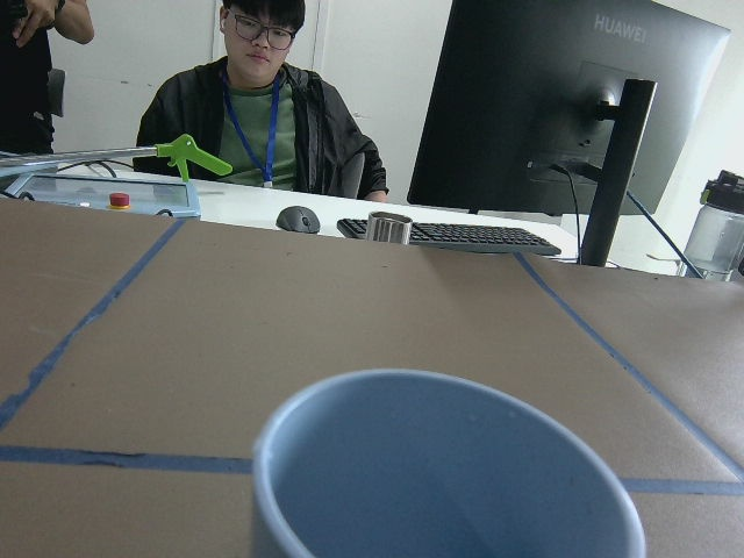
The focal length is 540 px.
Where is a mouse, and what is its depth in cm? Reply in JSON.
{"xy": [295, 217], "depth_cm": 98.4}
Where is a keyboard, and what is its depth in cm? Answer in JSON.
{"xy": [484, 238], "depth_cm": 107.5}
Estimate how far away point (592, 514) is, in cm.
13.9
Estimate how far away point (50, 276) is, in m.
0.419
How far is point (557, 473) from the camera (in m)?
0.151
